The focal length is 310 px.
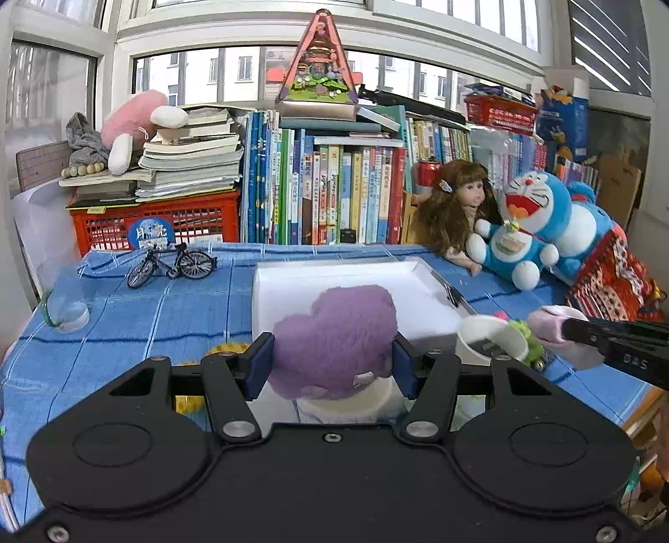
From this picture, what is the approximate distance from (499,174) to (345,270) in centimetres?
51.0

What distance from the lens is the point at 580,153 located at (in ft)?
2.222

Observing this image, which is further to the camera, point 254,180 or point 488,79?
point 488,79

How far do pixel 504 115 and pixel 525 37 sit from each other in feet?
1.833

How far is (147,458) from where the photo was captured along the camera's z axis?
1.71 inches

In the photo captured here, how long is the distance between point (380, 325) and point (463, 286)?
0.465 metres

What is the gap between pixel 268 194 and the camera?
601mm

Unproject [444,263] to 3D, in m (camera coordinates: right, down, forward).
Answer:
(0.236, 0.000, 0.632)

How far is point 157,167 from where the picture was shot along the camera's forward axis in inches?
19.23

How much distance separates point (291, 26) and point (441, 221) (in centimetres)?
61.5

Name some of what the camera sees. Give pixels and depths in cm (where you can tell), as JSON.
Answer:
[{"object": "white tray", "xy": [335, 272], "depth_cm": 53.5}, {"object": "green fluffy toy", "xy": [529, 338]}, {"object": "fluffy purple plush", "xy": [339, 338], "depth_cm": 12.6}, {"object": "Doraemon plush", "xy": [527, 226], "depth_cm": 50.5}, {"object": "pink plush", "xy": [548, 324], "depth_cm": 21.9}, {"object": "glass", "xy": [65, 301]}]

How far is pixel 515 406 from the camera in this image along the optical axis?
60 mm

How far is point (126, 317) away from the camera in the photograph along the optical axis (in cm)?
38.2

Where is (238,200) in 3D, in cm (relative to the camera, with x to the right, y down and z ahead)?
(-18.5, -12.4, 58.3)

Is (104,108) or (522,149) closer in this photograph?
(104,108)

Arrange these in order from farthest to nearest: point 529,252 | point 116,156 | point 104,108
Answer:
point 104,108
point 529,252
point 116,156

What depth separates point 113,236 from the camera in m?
0.527

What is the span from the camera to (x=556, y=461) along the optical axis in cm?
3.9
